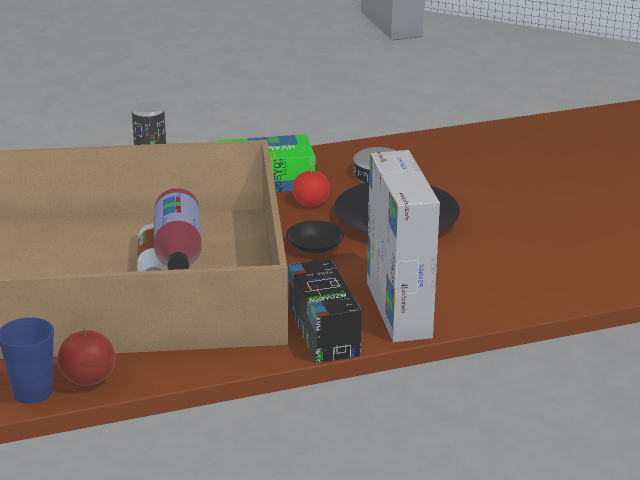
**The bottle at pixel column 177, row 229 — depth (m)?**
1.96 m

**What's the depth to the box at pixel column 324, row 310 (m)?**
1.83 m

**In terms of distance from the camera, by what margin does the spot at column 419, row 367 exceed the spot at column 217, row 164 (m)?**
0.81 m

